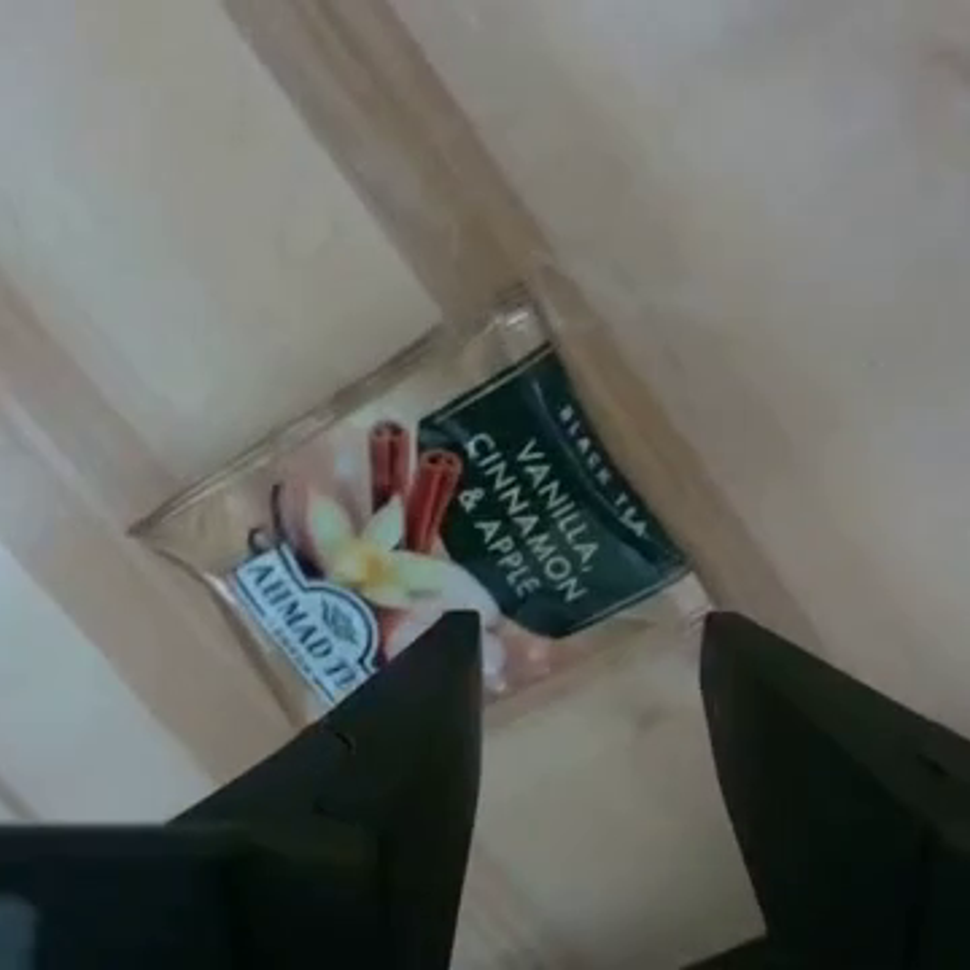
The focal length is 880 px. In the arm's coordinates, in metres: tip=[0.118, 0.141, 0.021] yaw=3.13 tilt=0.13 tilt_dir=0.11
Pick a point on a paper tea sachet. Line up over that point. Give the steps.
Paper tea sachet: at (437, 499)
Going straight down, the gripper lands at: (604, 530)
Error right in the image: about -0.028 m
Error up in the image: about 0.004 m
Image right, in the arm's axes = (cos(yaw), sin(yaw)) = (cos(3.13), sin(3.13)) = (-1.000, 0.012)
Image up, in the arm's axes = (-sin(yaw), cos(yaw)) = (-0.012, -1.000)
Move = error right * image right + error up * image up = -0.028 * (-1.000, 0.012) + 0.004 * (-0.012, -1.000) = (0.028, -0.004) m
New position = tip + move = (0.118, 0.141) + (0.028, -0.004) = (0.146, 0.137) m
Length of the move = sqrt(0.028^2 + (-0.004)^2) = 0.028 m
Lined up before moving (within 0.02 m)? 0.028 >= 0.02, so no
